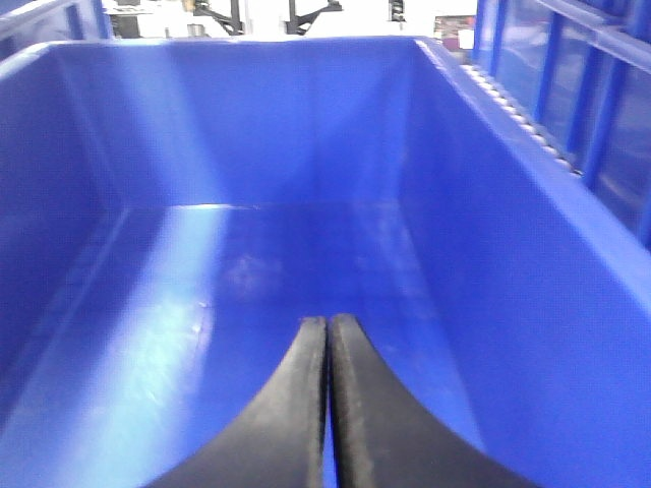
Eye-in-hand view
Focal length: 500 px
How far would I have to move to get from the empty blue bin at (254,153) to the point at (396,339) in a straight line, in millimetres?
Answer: 239 millimetres
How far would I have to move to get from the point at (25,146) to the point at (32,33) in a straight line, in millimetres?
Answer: 298 millimetres
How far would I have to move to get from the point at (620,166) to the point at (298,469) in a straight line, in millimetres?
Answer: 496 millimetres
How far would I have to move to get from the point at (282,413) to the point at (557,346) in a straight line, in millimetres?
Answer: 169 millimetres
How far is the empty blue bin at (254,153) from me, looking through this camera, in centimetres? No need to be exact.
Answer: 50 centimetres
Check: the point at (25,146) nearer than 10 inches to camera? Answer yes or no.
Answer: No
